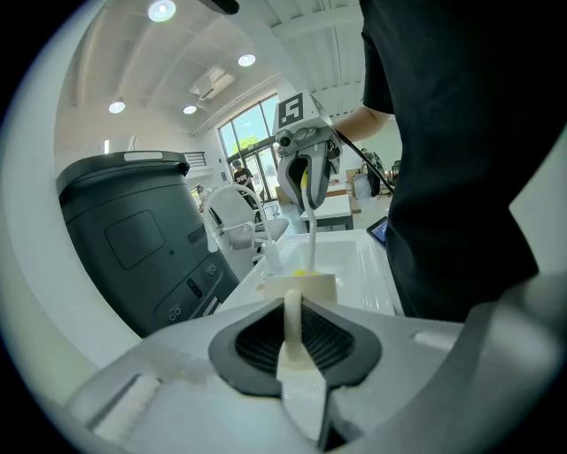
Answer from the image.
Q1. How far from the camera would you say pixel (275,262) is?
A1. 20.6 inches

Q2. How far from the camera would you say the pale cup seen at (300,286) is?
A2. 4.9 inches

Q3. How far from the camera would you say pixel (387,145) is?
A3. 132.8 inches

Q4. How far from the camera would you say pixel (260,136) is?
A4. 183.8 inches

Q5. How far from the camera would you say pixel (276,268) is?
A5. 20.8 inches

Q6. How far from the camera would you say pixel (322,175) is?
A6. 6.9 inches

